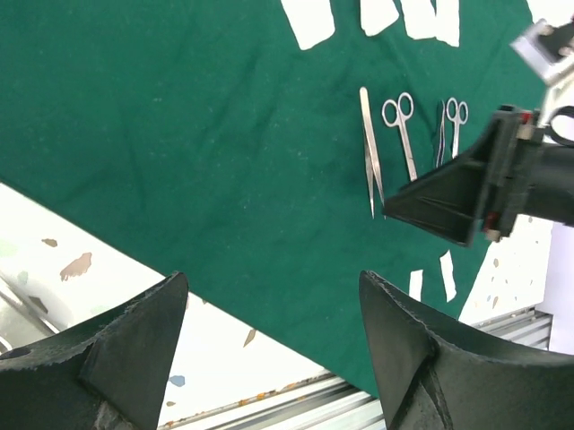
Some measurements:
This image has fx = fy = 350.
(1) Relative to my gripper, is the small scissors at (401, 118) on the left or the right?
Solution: right
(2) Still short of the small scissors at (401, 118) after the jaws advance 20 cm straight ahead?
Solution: yes
